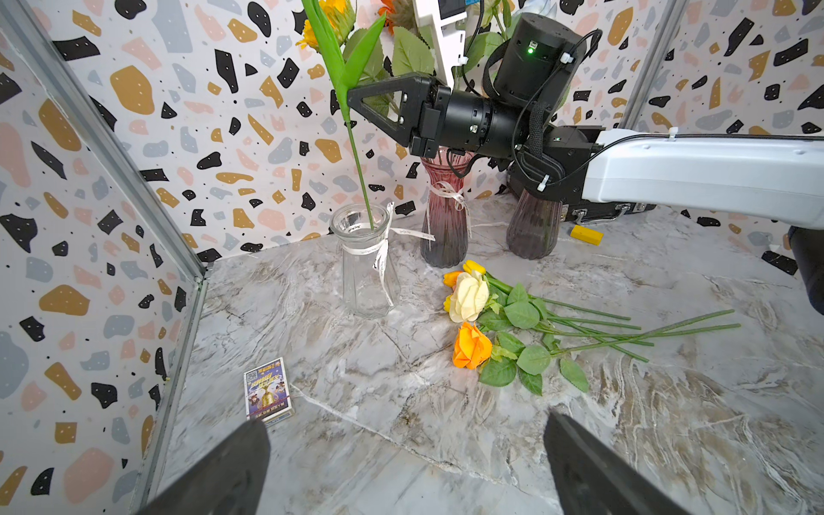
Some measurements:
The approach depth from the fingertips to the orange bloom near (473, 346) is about 28.0 centimetres.
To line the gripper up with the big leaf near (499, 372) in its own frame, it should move 14.2 centimetres to the right and 24.6 centimetres down.
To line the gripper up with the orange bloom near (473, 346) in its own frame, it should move 10.1 centimetres to the right and 21.0 centimetres down.
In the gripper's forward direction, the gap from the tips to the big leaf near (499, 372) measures 26.6 centimetres.
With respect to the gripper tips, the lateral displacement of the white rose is 9.8 centimetres to the right.
